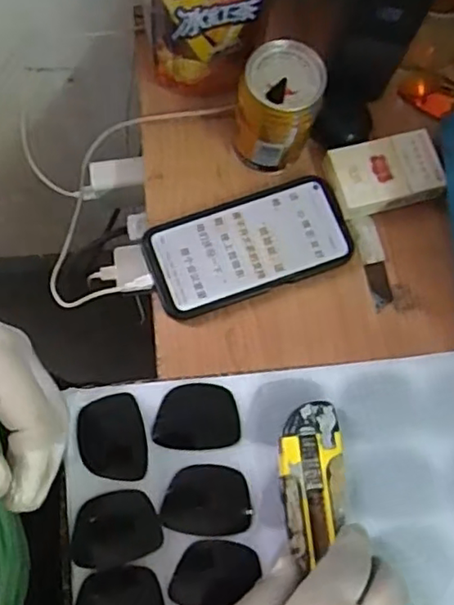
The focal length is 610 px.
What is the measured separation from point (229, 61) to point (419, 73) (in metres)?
0.191

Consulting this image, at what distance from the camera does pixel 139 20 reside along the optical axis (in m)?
0.571

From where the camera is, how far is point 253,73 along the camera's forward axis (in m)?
0.468

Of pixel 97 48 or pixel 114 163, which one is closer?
pixel 114 163

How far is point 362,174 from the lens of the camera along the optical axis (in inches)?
20.53

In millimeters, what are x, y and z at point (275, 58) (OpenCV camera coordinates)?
(35, -181, 472)

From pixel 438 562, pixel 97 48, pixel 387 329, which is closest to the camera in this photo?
pixel 438 562

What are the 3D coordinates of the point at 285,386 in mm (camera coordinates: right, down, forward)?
(38, 56, 403)

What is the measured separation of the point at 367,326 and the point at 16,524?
314 millimetres

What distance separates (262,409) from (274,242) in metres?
0.165

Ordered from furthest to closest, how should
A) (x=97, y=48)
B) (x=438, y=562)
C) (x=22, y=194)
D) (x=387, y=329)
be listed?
(x=22, y=194)
(x=97, y=48)
(x=387, y=329)
(x=438, y=562)

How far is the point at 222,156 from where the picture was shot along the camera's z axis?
543mm

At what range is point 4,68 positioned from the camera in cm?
64.9

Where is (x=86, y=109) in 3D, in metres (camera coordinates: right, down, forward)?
(-0.173, -0.234, 0.749)

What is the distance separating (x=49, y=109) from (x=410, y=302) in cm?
48.6

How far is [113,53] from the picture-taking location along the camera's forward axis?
666 mm

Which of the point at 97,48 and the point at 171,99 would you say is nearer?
the point at 171,99

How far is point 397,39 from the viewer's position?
0.495 meters

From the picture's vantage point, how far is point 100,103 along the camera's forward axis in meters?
0.742

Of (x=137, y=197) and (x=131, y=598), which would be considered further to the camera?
(x=137, y=197)

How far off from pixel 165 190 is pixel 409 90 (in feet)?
0.845

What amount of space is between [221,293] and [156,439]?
0.501ft

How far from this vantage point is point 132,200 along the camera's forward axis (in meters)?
0.617
